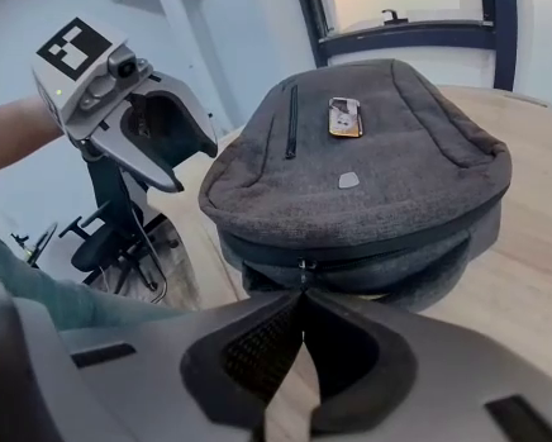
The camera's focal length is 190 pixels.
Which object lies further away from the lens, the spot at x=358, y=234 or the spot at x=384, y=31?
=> The farther one is the spot at x=384, y=31.
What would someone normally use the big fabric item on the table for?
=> It is a backpack, normally used for carrying belongings on your back.
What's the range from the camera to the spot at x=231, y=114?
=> About 136.6 cm.
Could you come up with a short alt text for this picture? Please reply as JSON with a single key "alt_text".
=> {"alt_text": "Wrist-camera view of a gripper at the zipped edge of a dark grey backpack on a light wooden table, with a second gripper at the upper left."}
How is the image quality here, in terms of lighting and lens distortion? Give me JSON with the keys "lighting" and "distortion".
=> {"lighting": "bright indoor light", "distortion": "noticeable wide-angle curving, such as the bowed frame at the top"}
